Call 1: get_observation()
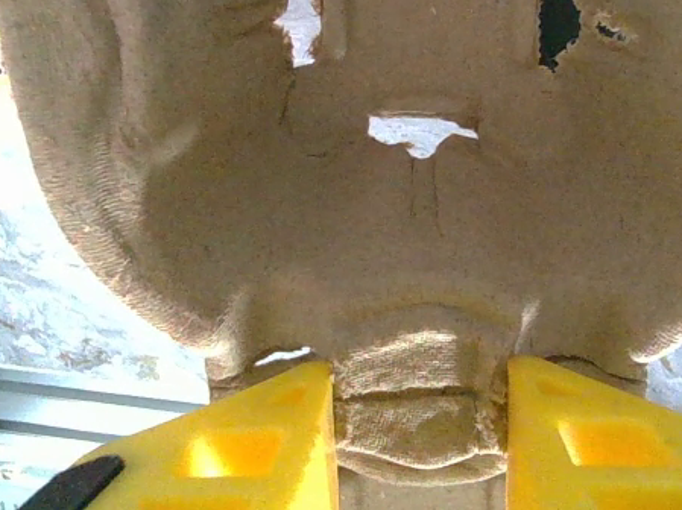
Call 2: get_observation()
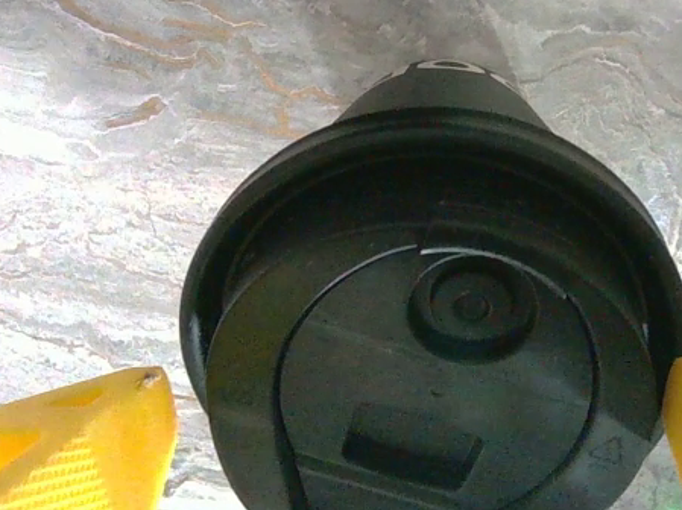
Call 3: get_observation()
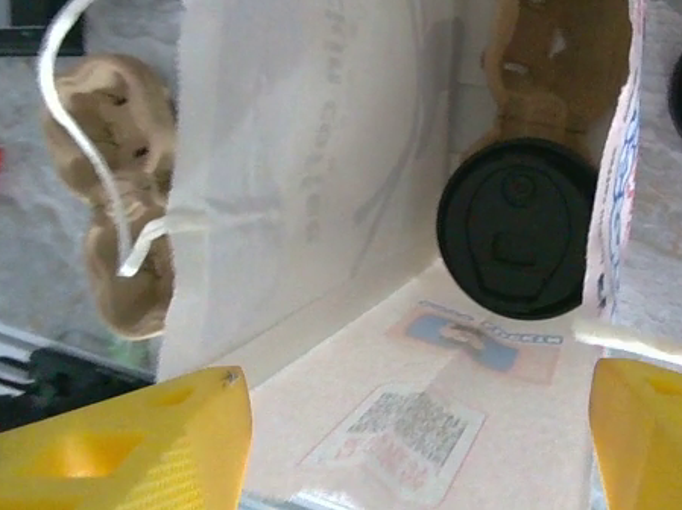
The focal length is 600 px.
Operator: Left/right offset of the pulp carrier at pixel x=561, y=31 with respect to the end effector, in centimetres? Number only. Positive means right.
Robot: +9.7
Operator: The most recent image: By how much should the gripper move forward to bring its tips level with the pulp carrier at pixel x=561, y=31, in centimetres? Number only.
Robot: 31.9
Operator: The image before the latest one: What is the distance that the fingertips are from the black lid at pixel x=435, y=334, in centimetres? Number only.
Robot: 1.1
